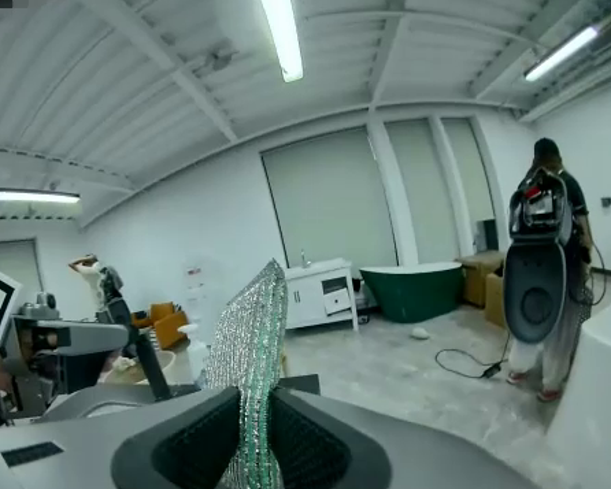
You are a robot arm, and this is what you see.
How much extra distance from the camera does pixel (308, 210) have compared with pixel (419, 377) in m? Digits only.
1.71
Tell me how far into the scene pixel (252, 176) sits, measured from the camera. [m] Digits only.
2.92
For this photo, is pixel (143, 263) or pixel (306, 371) closer to the camera?
pixel (306, 371)
Farther one, pixel (311, 199) or pixel (407, 400)?
pixel (311, 199)
